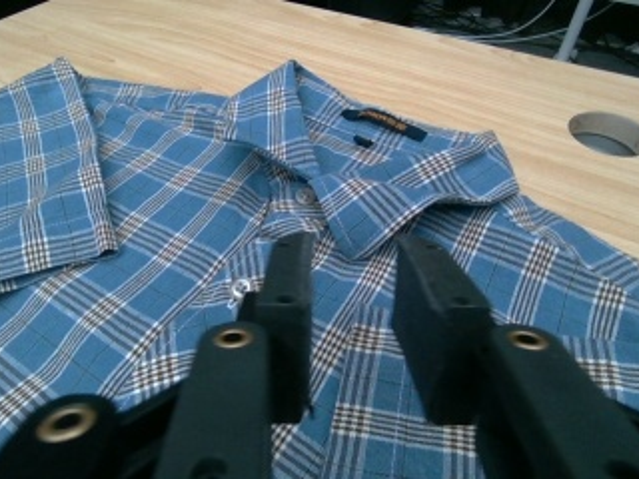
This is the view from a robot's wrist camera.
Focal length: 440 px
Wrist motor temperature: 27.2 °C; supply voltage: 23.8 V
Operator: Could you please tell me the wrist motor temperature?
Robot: 27.2 °C
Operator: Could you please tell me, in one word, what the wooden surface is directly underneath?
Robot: Shirt
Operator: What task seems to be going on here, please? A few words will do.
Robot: Folding or handling clothing
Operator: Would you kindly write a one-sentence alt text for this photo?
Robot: A two-fingered gripper hovers over a blue plaid garment spread out on a light wooden table.
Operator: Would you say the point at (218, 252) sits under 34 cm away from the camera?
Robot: Yes
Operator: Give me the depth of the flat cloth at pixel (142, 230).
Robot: Approx. 22.8 cm
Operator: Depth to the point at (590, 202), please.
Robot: Approx. 23.9 cm
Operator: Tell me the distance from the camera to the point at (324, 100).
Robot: Approx. 28.9 cm
